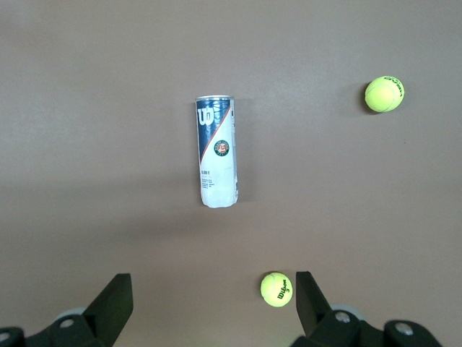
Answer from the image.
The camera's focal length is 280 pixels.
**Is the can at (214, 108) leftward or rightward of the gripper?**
Left, I think.

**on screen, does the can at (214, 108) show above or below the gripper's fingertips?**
The can at (214, 108) appears above the gripper's fingertips in the image.

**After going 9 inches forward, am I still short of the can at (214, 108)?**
yes

